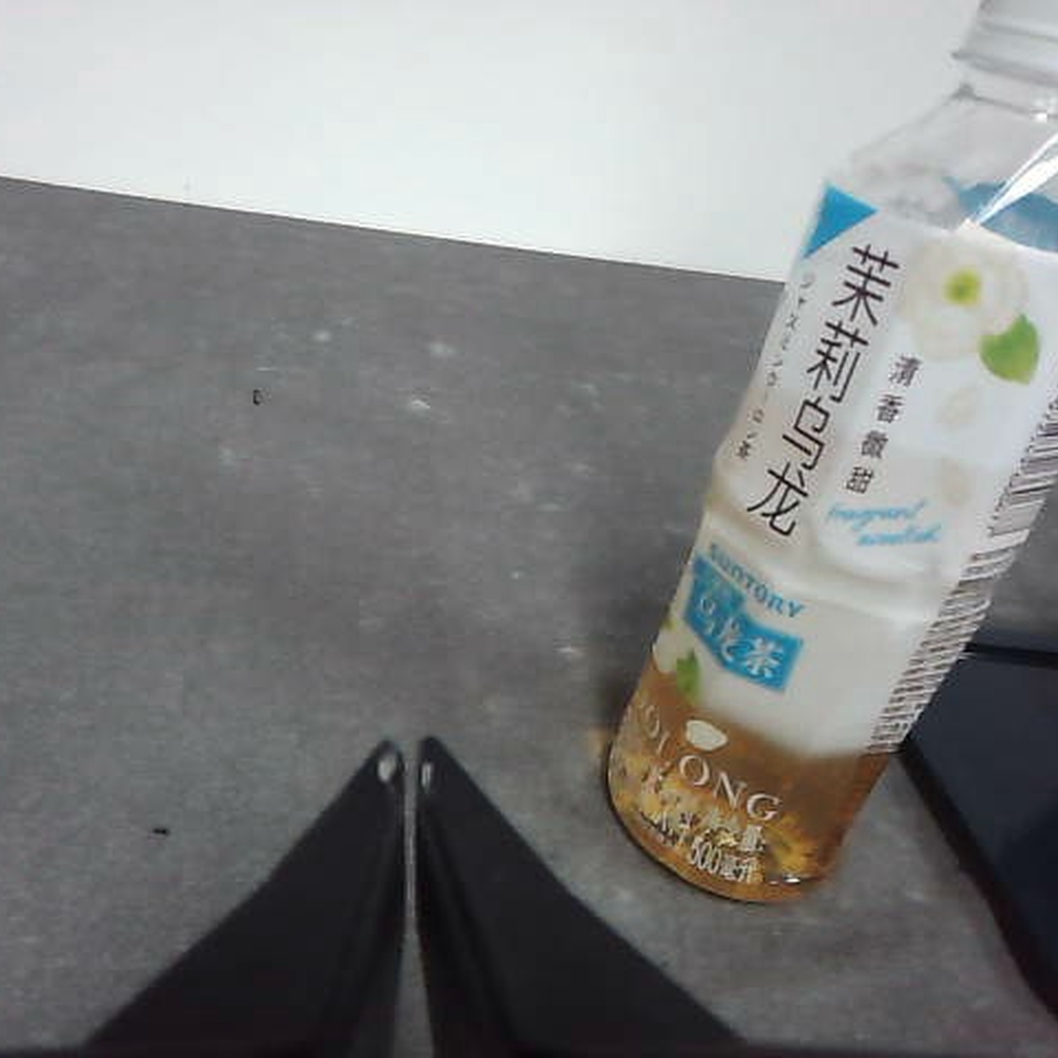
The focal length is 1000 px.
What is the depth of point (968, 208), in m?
0.173
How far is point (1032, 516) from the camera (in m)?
0.185
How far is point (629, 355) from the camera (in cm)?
57.0
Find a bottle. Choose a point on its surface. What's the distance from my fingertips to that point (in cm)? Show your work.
Where the fingertips would meet: pixel (419, 770), depth ≈ 12.3 cm
Bottle: pixel (920, 397), depth ≈ 18.0 cm
Forward = object depth − fingertip depth = 18.0 − 12.3 = 5.7 cm
Right of the fingertips ≈ 9.0 cm
Down from the fingertips ≈ -5.3 cm
Straight-line distance = √(forward² + right² + down²) = √(5.7² + 9.0² + (-5.3)²) = 11.9 cm
